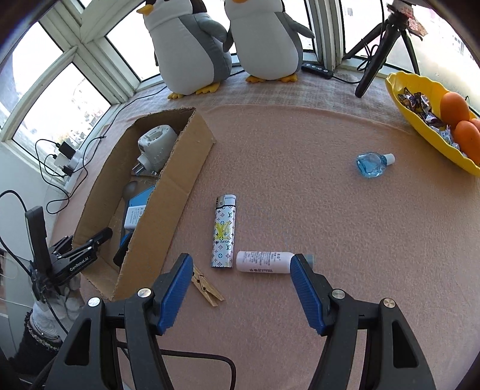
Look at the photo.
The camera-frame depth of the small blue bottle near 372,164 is 6.5 in.
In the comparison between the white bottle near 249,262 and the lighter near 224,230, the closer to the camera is the white bottle.
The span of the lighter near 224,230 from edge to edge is 0.9 in.
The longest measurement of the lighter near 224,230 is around 3.2 in.
